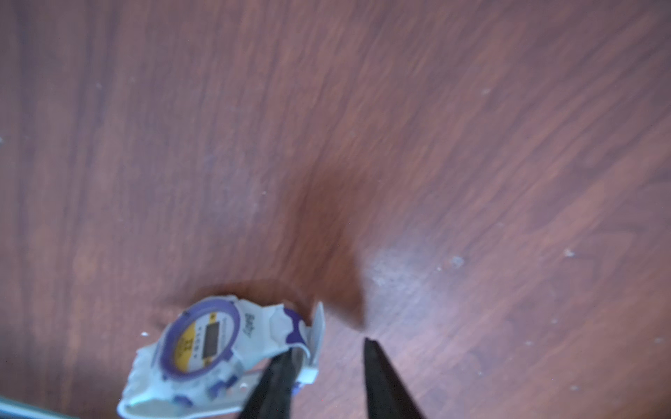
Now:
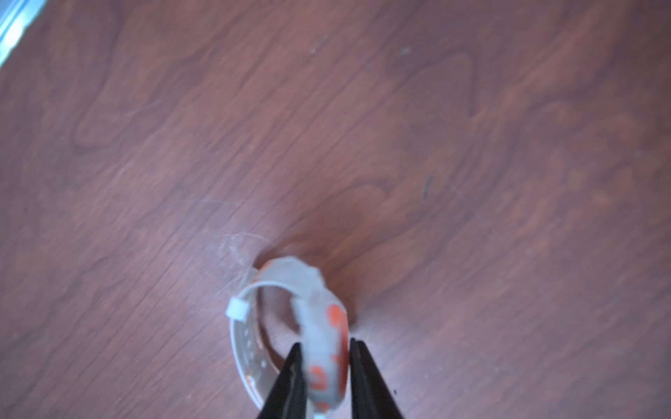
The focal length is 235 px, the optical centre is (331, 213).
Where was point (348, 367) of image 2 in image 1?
moved
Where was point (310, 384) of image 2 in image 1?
moved
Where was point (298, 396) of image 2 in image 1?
on the gripper
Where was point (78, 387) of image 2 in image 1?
out of view
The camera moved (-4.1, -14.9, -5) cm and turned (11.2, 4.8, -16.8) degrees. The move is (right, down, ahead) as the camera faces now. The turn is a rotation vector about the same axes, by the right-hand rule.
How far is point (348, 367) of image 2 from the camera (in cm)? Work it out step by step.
Match in image 1: it moved, so can't triangulate
Depth by eye: about 8.7 cm
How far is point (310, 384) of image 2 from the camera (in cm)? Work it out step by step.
Match in image 1: it moved, so can't triangulate
Depth by eye: about 8.0 cm
